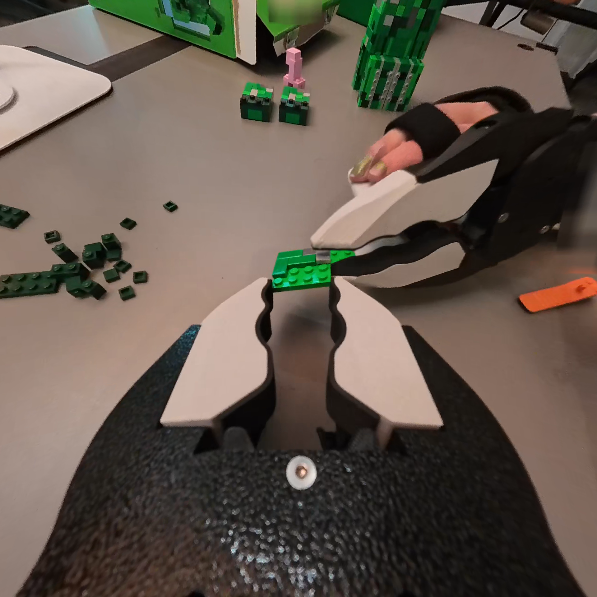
- What's the depth to the green box at pixel 181,19? (Unit: meters) Number only.
= 0.342
- distance the bright green plate assembly at pixel 302,271 and the orange separator at pixel 555,295
(Unit: meters) Number only.
= 0.214
- Which is nearer to us in this shot, the orange separator at pixel 555,295 or the bright green plate assembly at pixel 302,271?
= bright green plate assembly
- Say how much deeper point 363,74 sits than the grey table at pixel 193,168. (Unit: meters) Number only.
= 0.099
